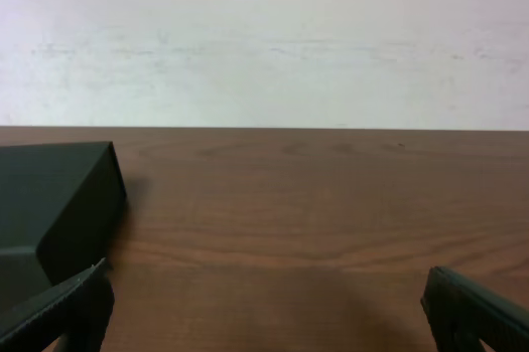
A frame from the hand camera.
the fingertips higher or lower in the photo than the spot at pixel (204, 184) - Lower
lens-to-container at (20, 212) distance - 27 cm
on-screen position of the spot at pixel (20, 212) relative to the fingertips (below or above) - Above
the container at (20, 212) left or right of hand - Left
